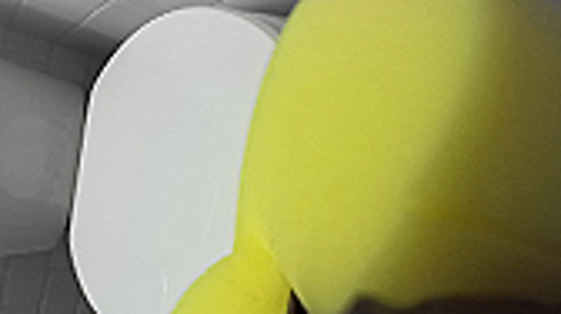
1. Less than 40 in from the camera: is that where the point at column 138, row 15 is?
yes
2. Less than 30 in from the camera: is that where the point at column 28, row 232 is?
yes
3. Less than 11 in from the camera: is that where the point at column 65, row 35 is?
no
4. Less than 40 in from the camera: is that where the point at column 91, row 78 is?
yes
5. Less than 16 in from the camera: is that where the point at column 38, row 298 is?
no
